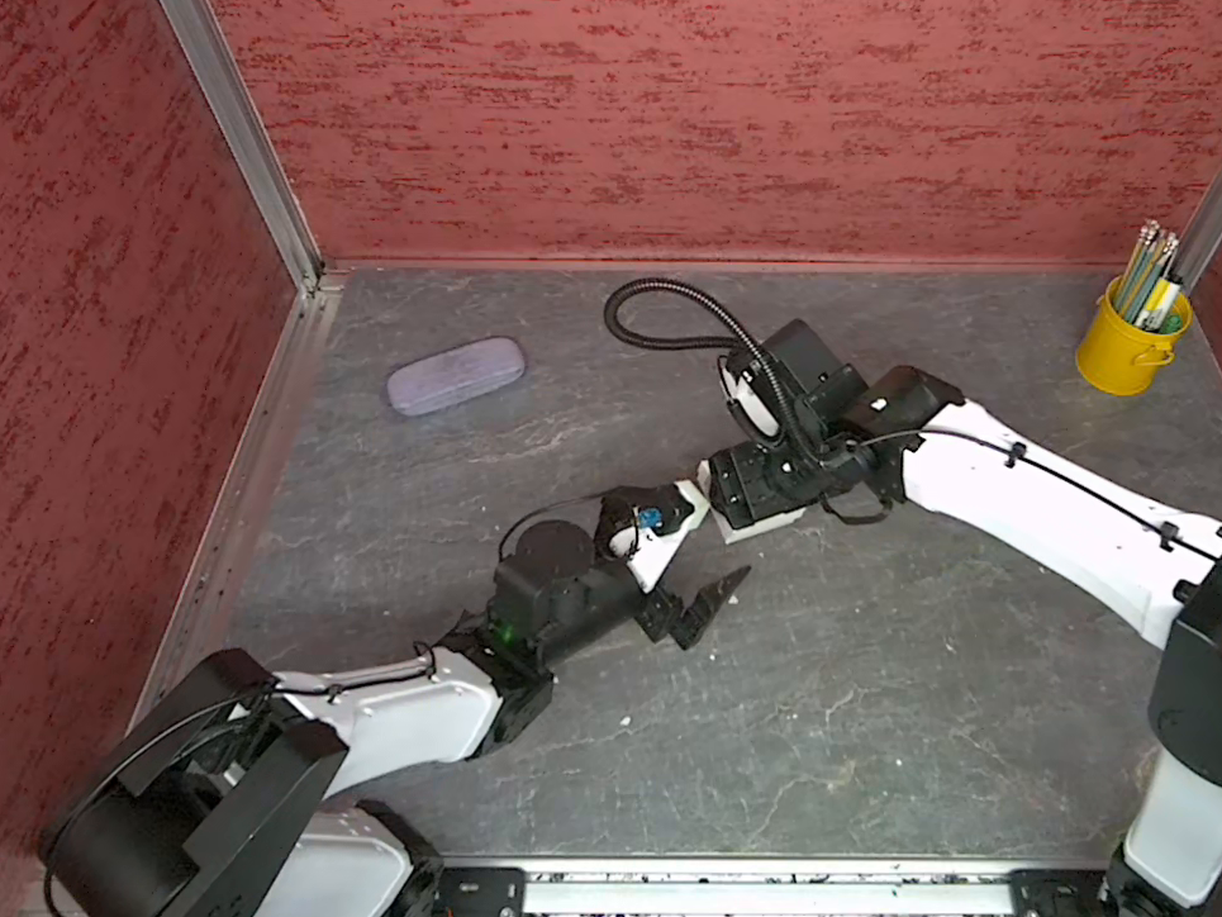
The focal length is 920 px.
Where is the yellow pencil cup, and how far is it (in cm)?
(1112, 355), 105.5 cm
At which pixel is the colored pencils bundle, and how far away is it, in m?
(1149, 298), 1.054 m
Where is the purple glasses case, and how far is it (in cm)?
(448, 375), 107.8 cm
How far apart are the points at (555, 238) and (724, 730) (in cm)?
67.1
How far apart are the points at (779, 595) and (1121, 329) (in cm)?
49.5
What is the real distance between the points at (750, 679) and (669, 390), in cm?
36.2
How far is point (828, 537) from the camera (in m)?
0.989
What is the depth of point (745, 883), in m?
0.788
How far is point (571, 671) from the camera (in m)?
0.888
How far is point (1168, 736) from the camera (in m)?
0.513
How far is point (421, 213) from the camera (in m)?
1.202
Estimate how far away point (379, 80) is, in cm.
104.4
